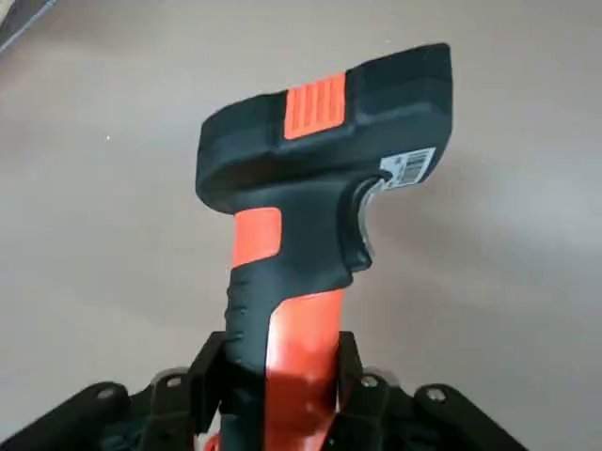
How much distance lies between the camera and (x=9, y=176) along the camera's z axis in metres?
0.357

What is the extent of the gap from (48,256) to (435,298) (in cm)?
37.2

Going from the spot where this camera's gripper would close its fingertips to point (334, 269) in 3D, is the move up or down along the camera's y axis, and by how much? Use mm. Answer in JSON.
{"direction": "up", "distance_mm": 38}

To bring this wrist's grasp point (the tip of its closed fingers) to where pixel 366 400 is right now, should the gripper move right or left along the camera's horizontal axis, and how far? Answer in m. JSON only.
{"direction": "right", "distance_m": 0.025}

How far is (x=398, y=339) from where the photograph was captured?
321 millimetres

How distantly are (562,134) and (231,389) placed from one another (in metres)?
0.310

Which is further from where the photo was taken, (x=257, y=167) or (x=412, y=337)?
(x=412, y=337)

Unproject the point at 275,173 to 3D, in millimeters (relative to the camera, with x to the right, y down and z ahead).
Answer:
(-9, -18, 116)

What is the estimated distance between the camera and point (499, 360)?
30.7 centimetres

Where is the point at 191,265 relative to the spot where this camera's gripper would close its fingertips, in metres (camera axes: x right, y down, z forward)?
(-0.096, -0.018, 0.187)

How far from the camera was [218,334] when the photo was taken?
0.140m

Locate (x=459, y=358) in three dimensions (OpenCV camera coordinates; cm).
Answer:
(13.6, 11.1, 31.4)

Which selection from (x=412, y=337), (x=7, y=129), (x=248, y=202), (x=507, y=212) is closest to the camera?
(x=248, y=202)

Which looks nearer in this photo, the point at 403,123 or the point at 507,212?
the point at 403,123

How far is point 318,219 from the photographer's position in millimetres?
120

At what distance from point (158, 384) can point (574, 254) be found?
32.3 centimetres

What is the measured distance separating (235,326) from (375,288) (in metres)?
0.213

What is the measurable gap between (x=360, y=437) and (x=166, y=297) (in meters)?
0.308

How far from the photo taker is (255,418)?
0.121 metres

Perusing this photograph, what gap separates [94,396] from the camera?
9.9cm

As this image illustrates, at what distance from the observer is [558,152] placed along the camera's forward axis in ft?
0.945

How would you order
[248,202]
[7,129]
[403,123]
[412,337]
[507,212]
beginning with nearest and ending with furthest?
[403,123] → [248,202] → [507,212] → [412,337] → [7,129]

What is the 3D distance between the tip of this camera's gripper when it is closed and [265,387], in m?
0.035

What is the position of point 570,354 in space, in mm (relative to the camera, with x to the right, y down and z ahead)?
(221, 103, 298)

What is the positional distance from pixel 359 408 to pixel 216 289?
267 millimetres

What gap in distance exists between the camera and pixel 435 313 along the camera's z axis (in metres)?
0.314

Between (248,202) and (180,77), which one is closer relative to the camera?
(248,202)
